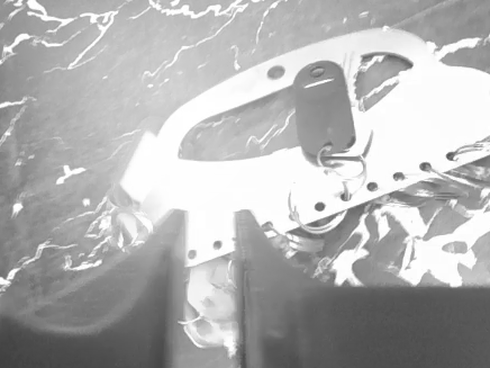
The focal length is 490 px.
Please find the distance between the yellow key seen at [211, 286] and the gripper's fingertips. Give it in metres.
~0.047 m
